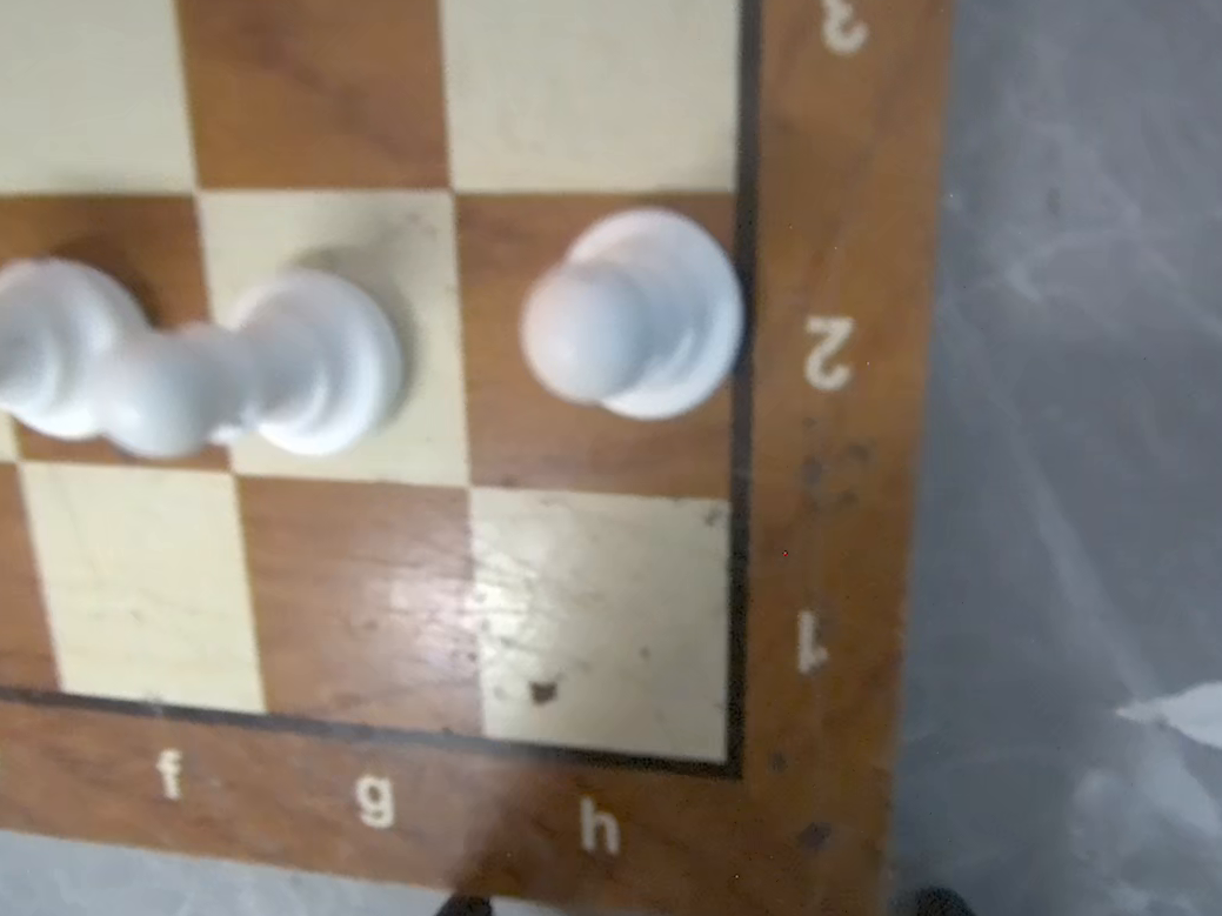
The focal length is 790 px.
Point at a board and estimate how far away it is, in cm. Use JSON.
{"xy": [189, 44], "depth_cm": 7.2}
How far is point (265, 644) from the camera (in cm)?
8.5
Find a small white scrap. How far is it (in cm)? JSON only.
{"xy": [1209, 710], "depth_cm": 8.6}
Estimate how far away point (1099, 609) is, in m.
0.09
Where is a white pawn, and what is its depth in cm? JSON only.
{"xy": [292, 376], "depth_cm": 6.6}
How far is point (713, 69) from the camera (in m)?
0.07
